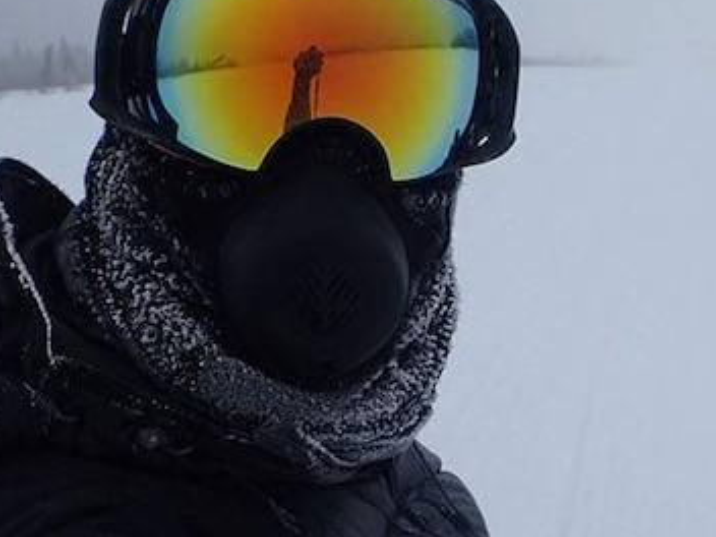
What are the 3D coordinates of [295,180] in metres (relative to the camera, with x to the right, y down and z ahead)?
(-0.06, -0.08, 1.05)

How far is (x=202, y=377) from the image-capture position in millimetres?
918

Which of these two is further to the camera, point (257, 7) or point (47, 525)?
point (257, 7)

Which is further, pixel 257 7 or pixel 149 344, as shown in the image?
pixel 257 7

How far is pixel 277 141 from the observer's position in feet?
3.52

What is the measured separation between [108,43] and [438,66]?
1.14 ft

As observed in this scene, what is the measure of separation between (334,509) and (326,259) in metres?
0.24

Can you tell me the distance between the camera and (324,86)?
3.66 ft

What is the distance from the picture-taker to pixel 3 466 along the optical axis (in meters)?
0.89

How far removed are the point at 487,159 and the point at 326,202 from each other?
1.31ft

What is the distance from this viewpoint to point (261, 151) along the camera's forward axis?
1068 mm

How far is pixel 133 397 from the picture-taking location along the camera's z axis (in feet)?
2.94

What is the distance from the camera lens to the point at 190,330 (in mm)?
928

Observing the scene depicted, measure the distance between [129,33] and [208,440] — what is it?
452 millimetres

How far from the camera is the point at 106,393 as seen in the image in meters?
0.90

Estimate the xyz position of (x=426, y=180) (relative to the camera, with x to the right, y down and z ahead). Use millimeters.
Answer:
(75, -96, 1171)

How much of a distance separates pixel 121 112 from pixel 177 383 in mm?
300

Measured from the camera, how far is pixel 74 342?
0.91 metres

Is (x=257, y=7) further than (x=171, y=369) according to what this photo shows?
Yes

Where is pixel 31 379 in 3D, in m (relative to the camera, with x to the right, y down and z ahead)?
(-0.26, 0.09, 0.91)

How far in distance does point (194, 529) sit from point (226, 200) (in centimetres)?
34
